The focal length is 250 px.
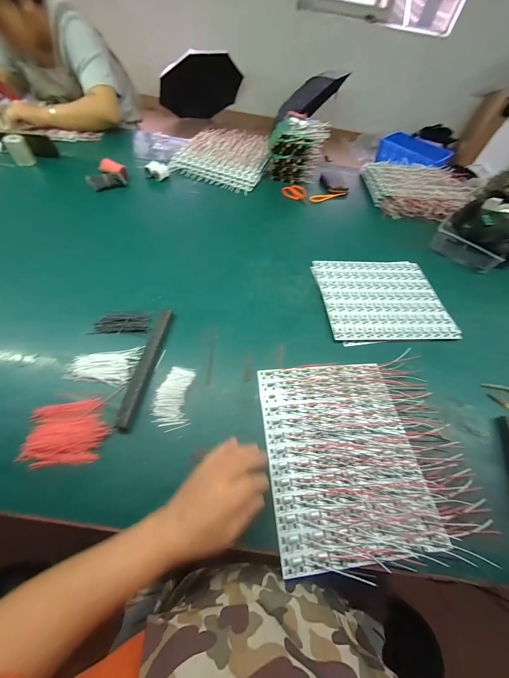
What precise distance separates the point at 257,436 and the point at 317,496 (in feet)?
0.401

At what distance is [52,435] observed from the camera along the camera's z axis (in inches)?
14.76

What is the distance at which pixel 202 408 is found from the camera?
423 mm

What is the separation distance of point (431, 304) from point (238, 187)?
2.265 ft

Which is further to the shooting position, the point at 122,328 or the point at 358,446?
the point at 122,328

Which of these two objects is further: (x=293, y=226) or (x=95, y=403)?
(x=293, y=226)

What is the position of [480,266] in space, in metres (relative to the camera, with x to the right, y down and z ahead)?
(0.636, -0.204, 0.693)

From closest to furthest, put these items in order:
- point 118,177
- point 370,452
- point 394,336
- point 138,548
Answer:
point 138,548 → point 370,452 → point 394,336 → point 118,177

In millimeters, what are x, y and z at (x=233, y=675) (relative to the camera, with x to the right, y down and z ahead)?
(-16, 258, 188)

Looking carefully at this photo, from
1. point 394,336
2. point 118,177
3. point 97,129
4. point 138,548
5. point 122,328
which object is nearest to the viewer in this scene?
point 138,548

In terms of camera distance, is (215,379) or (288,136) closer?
(215,379)

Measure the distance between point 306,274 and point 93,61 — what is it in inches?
47.49

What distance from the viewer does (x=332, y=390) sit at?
45.7 centimetres

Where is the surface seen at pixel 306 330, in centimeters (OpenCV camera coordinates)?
(11.8, -2.0, 55.7)

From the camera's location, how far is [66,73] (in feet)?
3.189

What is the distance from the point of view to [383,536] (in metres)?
0.349

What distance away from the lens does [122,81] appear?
1.126 meters

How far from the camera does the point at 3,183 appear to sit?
2.577ft

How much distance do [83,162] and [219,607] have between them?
125.2 cm

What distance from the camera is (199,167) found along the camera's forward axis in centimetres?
85.7

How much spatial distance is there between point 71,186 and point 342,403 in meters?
1.082

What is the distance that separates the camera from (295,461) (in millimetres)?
389

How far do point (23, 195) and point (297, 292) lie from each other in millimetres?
926
